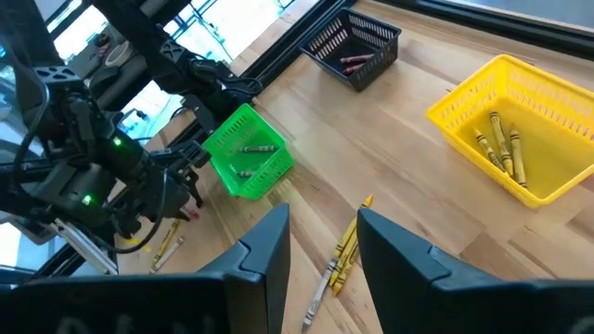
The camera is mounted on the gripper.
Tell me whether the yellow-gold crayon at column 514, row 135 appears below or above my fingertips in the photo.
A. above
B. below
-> A.
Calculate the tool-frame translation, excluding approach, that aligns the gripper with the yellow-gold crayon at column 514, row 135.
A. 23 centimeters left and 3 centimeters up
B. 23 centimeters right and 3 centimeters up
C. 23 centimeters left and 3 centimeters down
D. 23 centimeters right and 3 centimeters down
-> D.
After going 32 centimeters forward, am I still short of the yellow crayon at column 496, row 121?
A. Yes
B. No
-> B.
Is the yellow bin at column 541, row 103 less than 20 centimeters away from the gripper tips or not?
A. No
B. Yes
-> A.
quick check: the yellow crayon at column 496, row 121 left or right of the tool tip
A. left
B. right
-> B.
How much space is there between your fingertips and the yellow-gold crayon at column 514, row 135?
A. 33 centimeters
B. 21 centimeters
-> A.
